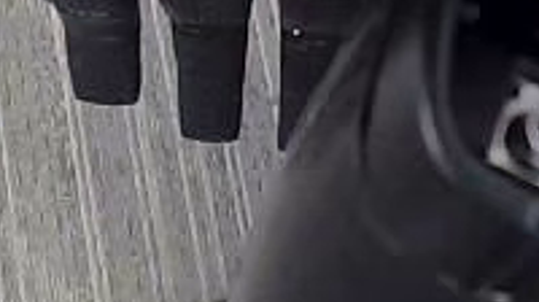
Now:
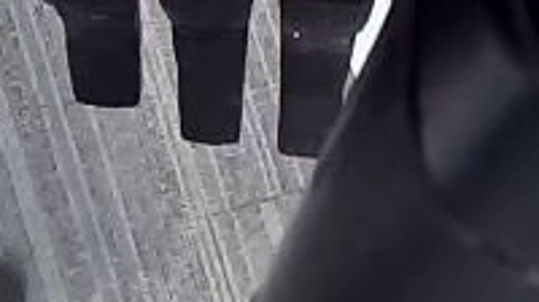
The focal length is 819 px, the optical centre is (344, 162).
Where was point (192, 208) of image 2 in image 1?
hidden
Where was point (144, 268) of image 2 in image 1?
hidden
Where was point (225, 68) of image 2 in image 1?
on the gripper
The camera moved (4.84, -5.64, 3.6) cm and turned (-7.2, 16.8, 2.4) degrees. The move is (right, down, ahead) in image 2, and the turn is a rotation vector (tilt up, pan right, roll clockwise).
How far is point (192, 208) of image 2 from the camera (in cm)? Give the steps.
In image 1: hidden, so can't triangulate
Depth by eye ≈ 62.0 cm
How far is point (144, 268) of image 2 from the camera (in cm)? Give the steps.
In image 1: hidden, so can't triangulate
Depth by eye ≈ 60.3 cm
